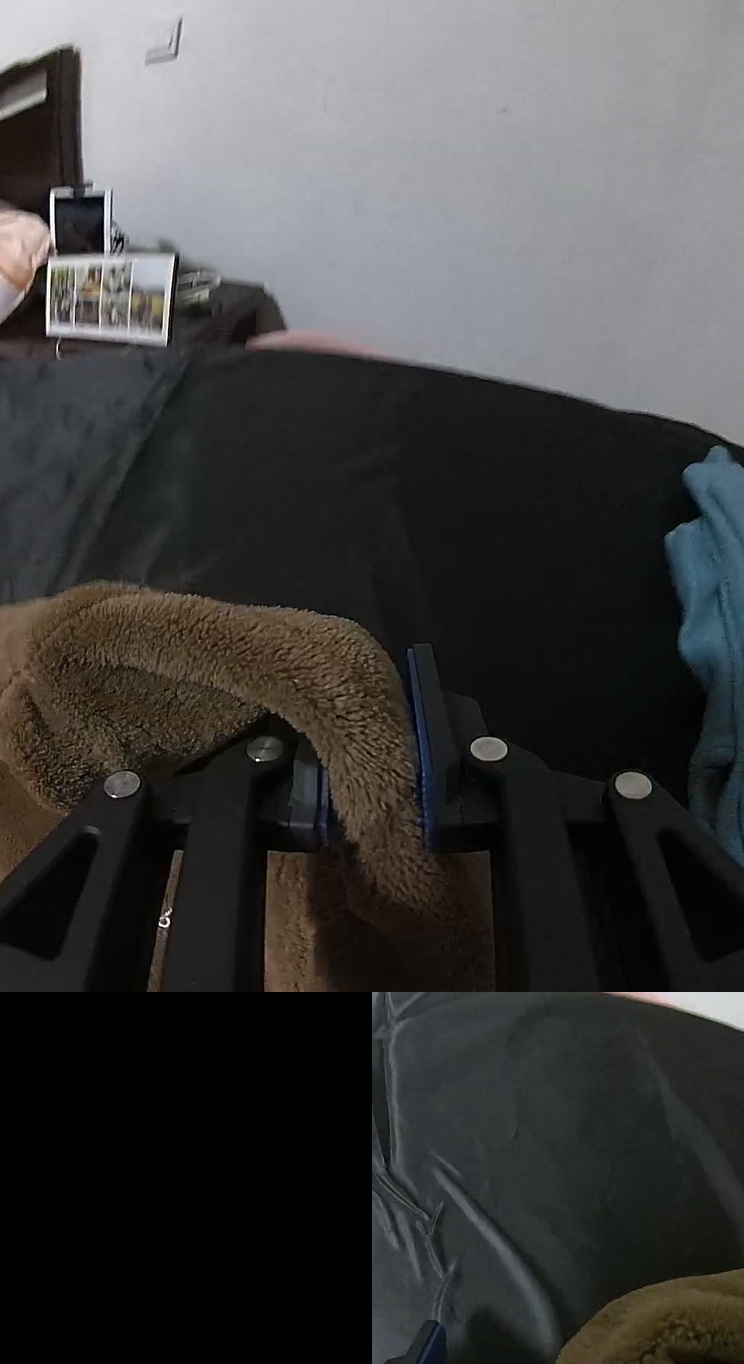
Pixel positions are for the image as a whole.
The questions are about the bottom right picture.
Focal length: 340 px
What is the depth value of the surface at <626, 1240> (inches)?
6.8 in.
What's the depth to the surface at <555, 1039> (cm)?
22.6 cm.
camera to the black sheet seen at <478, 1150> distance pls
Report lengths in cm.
17.5 cm.
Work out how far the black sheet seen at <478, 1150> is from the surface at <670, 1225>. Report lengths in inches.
4.5 in.
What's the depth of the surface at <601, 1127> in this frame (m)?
0.200 m.
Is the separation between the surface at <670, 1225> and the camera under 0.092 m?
No.
